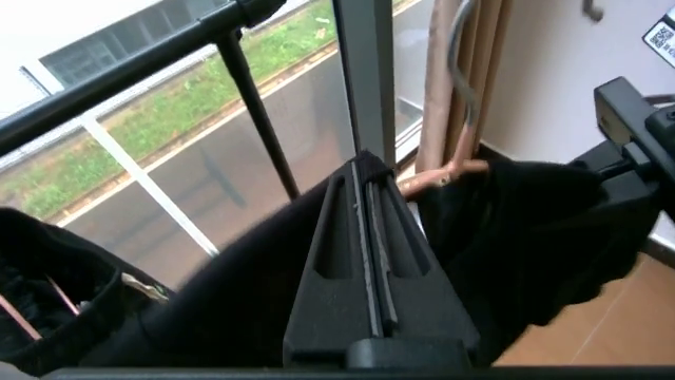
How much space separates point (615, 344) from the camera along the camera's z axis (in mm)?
1099

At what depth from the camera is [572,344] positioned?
44.15 inches

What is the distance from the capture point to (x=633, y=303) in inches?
45.70

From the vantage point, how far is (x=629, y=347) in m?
1.086

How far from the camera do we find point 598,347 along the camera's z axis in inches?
43.37

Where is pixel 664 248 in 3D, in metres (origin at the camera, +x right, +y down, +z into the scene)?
(1.149, 0.208, 1.175)

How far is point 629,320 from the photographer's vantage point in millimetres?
1133

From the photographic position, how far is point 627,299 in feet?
3.852

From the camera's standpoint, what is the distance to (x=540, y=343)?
1.140 metres

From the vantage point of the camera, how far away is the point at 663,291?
45.88 inches

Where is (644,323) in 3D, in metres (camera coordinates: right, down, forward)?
(1.028, 0.446, 1.118)
